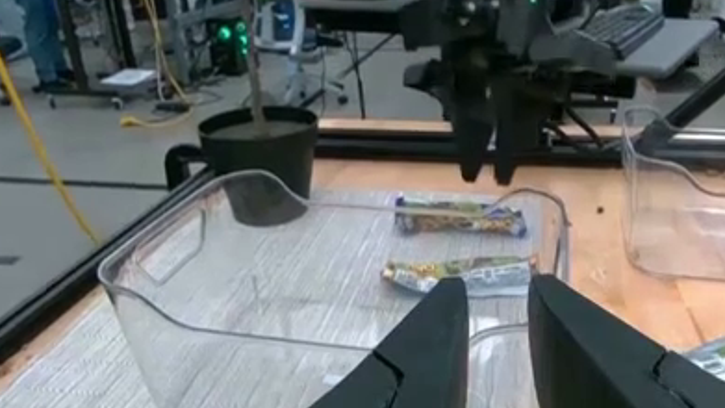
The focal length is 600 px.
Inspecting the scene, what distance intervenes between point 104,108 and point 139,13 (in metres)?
0.92

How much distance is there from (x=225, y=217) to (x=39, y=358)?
160 millimetres

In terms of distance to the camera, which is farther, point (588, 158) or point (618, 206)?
point (588, 158)

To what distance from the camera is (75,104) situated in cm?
460.0

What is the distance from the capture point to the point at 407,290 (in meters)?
0.51

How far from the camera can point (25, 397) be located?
42.2 centimetres

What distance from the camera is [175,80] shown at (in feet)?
15.36

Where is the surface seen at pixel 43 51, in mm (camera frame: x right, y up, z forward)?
(-2301, 1118, 4637)

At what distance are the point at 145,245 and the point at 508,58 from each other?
0.861 ft

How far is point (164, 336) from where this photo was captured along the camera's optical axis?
337 millimetres

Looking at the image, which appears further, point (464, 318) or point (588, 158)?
point (588, 158)

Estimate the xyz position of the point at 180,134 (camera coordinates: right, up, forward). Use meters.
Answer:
(-1.096, 0.428, 3.828)

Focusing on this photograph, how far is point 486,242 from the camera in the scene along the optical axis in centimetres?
56.4

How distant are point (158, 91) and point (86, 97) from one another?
0.61m

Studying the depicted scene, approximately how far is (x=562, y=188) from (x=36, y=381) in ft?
1.73

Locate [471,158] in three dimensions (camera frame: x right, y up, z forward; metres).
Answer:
(0.087, 0.036, 0.468)

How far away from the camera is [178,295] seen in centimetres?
42.7

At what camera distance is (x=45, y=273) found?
2385mm

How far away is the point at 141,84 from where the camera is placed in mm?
4521

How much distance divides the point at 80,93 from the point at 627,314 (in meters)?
4.77

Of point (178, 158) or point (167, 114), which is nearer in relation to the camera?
point (178, 158)

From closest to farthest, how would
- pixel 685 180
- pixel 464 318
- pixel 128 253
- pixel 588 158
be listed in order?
pixel 464 318 → pixel 128 253 → pixel 685 180 → pixel 588 158

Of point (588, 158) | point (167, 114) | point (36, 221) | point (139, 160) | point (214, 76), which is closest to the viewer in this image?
point (588, 158)
